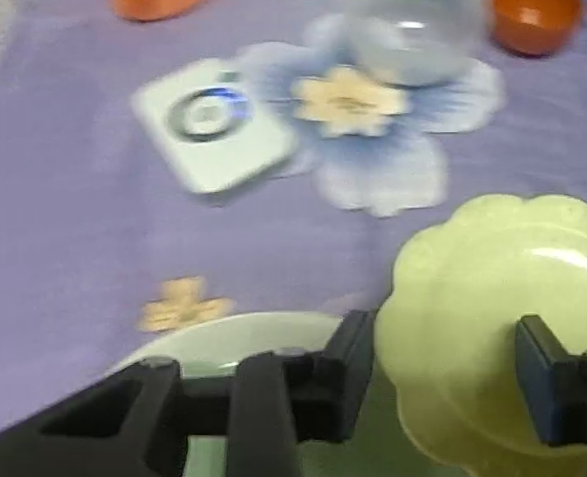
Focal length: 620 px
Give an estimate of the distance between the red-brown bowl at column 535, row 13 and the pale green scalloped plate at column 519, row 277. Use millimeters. It's about 273 mm.
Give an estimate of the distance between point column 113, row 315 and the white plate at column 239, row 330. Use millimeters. It's about 71 mm.
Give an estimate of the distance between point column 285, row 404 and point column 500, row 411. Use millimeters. It's about 82 mm.
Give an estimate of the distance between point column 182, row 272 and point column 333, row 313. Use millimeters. It's about 76 mm.
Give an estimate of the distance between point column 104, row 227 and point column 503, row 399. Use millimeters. It's about 228 mm.
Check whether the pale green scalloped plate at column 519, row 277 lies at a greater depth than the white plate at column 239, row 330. no
